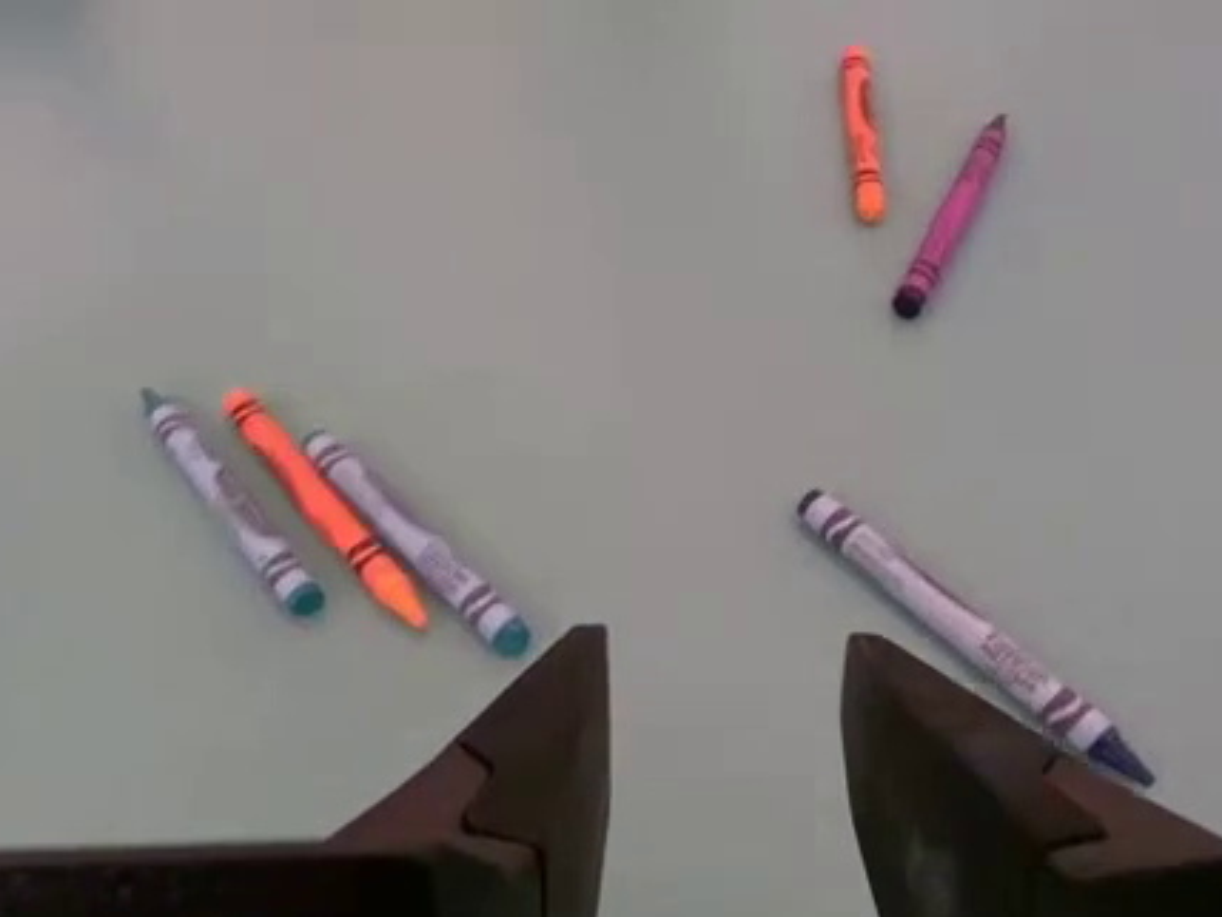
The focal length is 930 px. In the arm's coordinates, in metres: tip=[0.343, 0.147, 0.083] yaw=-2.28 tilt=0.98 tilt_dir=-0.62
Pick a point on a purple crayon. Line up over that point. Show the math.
Purple crayon: pixel (964, 197)
Spot straight below the gripper: (756, 861)
Error right in the image ~ 0.072 m
Error up in the image ~ 0.183 m
Image right, in the arm's axes = (cos(yaw), sin(yaw)) = (cos(-2.28), sin(-2.28)) = (-0.651, -0.759)
Image up, in the arm's axes = (-sin(yaw), cos(yaw)) = (0.759, -0.651)
Move = error right * image right + error up * image up = 0.072 * (-0.651, -0.759) + 0.183 * (0.759, -0.651) = (0.092, -0.174) m
New position = tip + move = (0.343, 0.147) + (0.092, -0.174) = (0.435, -0.027) m
Distance to move = sqrt(0.092**2 + (-0.174)**2) = 0.197 m
Lined up before moving (within 0.02 m)? 0.197 >= 0.02, so no
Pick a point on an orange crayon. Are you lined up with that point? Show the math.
Orange crayon: pixel (326, 511)
Spot straight below the gripper: (756, 861)
Error right in the image ~ -0.098 m
Error up in the image ~ 0.082 m
Image right, in the arm's axes = (cos(yaw), sin(yaw)) = (cos(-2.28), sin(-2.28)) = (-0.651, -0.759)
Image up, in the arm's axes = (-sin(yaw), cos(yaw)) = (0.759, -0.651)
Move = error right * image right + error up * image up = -0.098 * (-0.651, -0.759) + 0.082 * (0.759, -0.651) = (0.126, 0.021) m
New position = tip + move = (0.343, 0.147) + (0.126, 0.021) = (0.469, 0.168) m
Distance to move = sqrt(0.126**2 + 0.021**2) = 0.128 m
Lined up (within 0.02 m)? 0.128 >= 0.02, so no
